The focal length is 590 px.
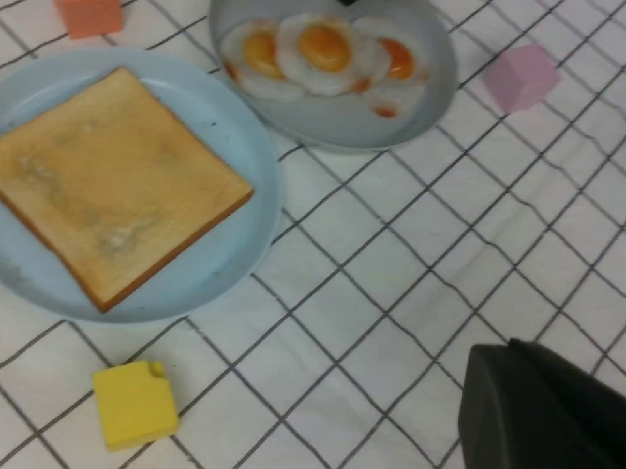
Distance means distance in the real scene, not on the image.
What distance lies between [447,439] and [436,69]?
0.894 ft

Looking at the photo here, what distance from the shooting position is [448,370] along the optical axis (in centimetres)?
36.4

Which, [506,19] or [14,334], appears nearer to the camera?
[14,334]

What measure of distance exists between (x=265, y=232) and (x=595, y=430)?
0.274 metres

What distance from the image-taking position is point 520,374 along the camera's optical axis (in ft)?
0.341

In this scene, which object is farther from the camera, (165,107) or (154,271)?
(165,107)

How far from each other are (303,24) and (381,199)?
144mm

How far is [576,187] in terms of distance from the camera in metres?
0.459

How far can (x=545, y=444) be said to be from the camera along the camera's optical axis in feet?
0.288

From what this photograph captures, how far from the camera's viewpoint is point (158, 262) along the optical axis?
32.5 centimetres

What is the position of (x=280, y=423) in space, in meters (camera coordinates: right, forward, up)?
(-0.018, 0.324, -0.105)

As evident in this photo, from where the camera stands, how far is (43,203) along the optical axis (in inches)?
12.47

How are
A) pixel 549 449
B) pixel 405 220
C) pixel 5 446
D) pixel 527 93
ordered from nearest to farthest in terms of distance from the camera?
pixel 549 449 < pixel 5 446 < pixel 405 220 < pixel 527 93

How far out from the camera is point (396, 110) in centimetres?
43.6

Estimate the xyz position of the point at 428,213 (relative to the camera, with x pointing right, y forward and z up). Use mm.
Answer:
(79, 411, 15)

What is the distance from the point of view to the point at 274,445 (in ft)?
1.042

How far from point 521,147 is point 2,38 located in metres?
0.375

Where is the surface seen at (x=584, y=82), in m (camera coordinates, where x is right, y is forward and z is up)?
(0.226, 0.511, 0.127)

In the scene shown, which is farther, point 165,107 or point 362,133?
point 362,133

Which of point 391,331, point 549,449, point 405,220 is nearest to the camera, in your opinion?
point 549,449

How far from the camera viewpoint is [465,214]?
1.375ft

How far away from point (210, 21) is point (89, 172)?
0.481 feet

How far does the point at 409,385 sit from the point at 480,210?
142mm
